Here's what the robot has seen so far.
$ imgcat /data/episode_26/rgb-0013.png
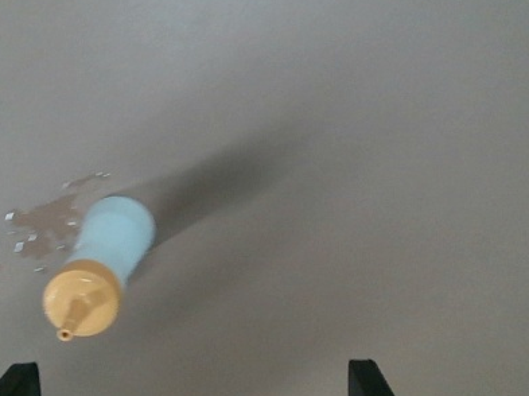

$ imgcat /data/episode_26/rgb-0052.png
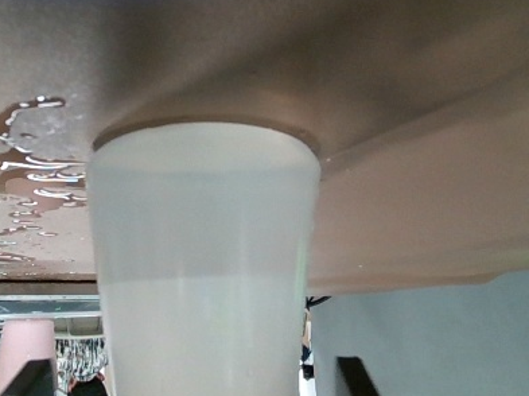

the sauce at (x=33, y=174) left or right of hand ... Left
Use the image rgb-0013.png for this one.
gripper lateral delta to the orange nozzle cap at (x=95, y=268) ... 3.4 inches to the left
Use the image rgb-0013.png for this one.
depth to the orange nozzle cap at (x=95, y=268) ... 15.0 inches
